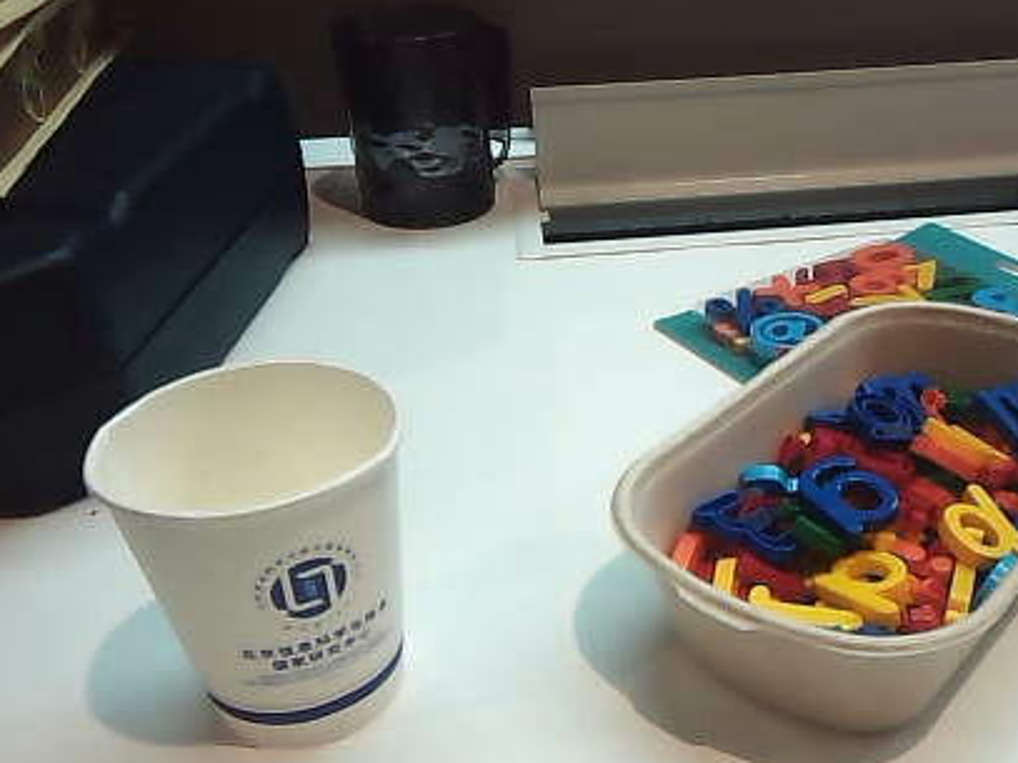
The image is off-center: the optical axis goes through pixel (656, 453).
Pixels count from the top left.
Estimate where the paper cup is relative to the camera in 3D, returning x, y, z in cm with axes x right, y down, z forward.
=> [-11.5, 0.8, 31.8]
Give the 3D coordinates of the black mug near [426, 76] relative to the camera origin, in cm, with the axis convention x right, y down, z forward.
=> [-11.7, -19.2, 57.9]
